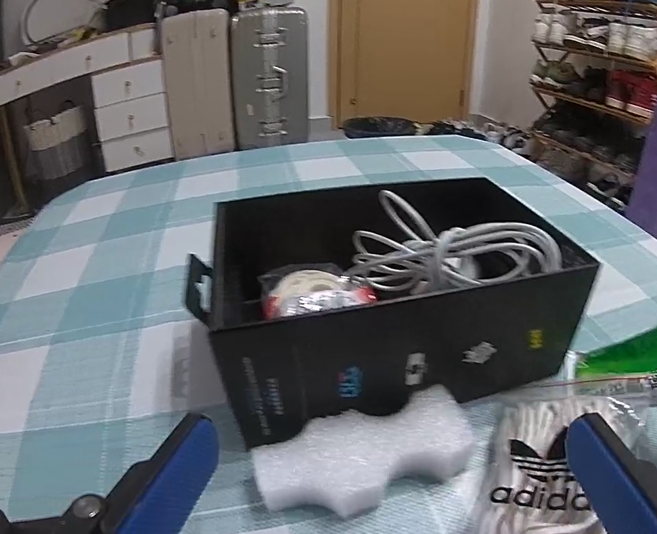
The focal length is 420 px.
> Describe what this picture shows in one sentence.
A black box holding a coiled white cable and a wrapped roll sits on a checkered tablecloth, with a white foam piece and a packet of adidas laces in front of it between two blue gripper fingers.
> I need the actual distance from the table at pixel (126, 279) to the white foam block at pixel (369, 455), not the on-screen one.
24.7cm
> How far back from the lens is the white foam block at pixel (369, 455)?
14.8cm
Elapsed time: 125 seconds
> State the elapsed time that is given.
The elapsed time is 125 seconds.
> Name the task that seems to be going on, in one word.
Packing
